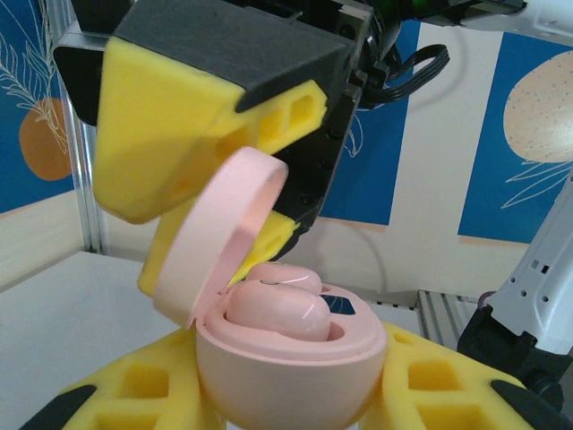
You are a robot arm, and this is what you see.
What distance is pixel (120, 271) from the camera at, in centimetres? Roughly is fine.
Approximately 69 centimetres.

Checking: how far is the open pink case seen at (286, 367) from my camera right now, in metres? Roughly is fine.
Close to 0.06 metres.

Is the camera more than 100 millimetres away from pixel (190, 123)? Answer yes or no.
no

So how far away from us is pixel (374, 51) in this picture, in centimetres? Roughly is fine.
Depth: 16 centimetres.

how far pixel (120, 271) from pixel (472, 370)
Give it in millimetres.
They're about 732 millimetres apart.

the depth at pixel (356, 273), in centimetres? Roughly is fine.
It's 71 centimetres away.

